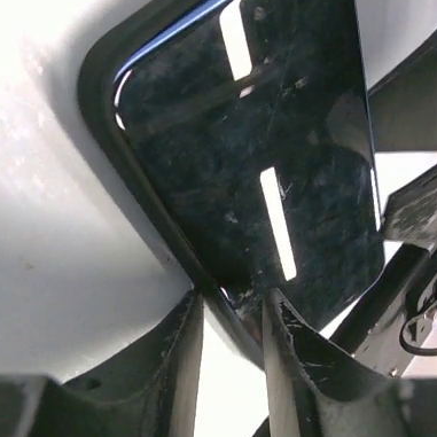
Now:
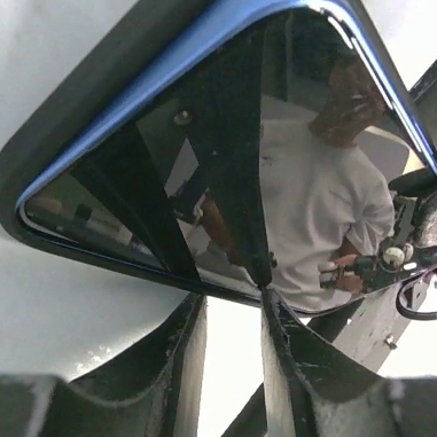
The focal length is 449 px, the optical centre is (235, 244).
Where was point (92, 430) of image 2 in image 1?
on the gripper
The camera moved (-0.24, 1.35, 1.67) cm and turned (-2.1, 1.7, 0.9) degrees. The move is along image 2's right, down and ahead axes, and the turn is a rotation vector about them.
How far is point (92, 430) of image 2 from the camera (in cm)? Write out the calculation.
Same point in image 1: it moves with the camera, so can't triangulate
Depth ≈ 4.7 cm
